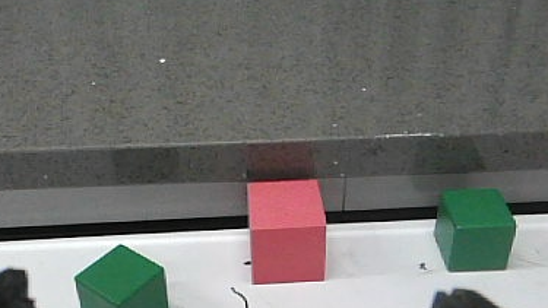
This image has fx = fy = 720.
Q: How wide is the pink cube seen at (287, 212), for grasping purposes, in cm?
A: 5.7cm.
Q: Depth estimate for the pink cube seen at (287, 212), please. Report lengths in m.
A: 0.563m.
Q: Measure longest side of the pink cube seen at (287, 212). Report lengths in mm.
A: 80mm.
